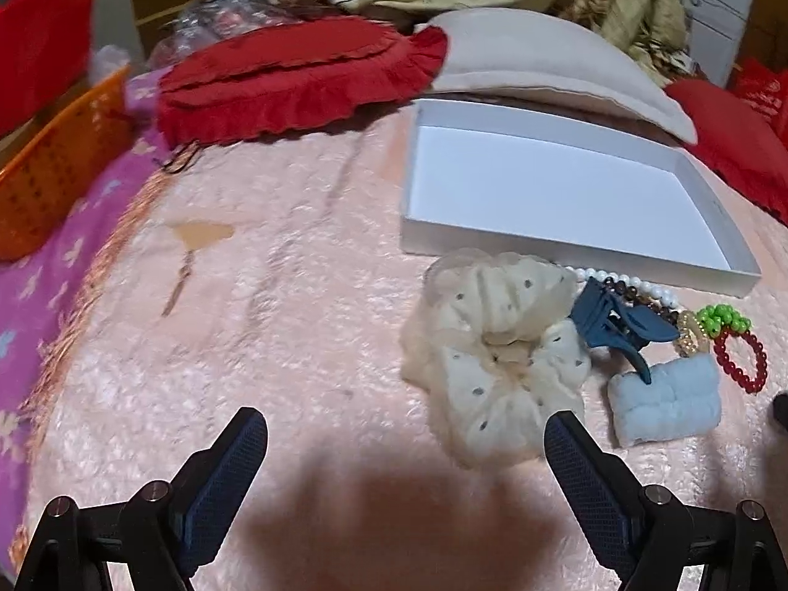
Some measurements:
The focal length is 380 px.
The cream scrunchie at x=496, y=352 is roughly 10.7 centimetres across.
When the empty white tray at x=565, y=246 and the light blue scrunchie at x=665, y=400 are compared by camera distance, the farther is the empty white tray.
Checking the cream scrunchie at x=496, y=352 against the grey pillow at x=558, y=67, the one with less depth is the cream scrunchie.
